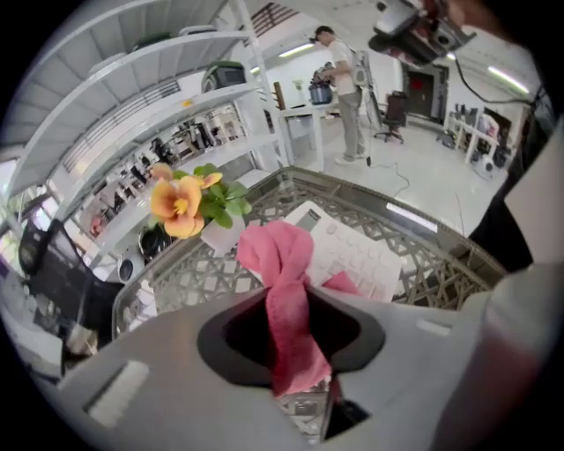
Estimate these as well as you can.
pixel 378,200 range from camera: 21.4 centimetres
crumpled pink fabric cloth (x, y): 277,255
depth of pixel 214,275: 19.5 centimetres
